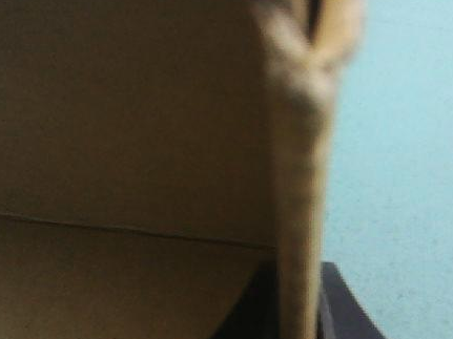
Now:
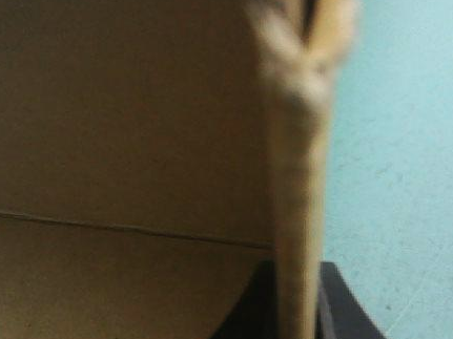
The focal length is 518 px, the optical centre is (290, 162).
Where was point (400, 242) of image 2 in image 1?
hidden
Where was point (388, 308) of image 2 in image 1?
out of view
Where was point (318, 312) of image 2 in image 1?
on the gripper
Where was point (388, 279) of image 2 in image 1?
hidden
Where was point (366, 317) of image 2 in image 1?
on the gripper
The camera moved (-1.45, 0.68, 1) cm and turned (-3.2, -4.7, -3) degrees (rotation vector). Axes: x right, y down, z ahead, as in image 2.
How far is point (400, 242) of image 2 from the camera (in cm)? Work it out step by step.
Match in image 1: hidden, so can't triangulate
Depth by eye ≈ 25.1 cm
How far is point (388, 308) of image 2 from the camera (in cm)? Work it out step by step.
Match in image 1: out of view, so can't triangulate
Depth by eye ≈ 23.3 cm
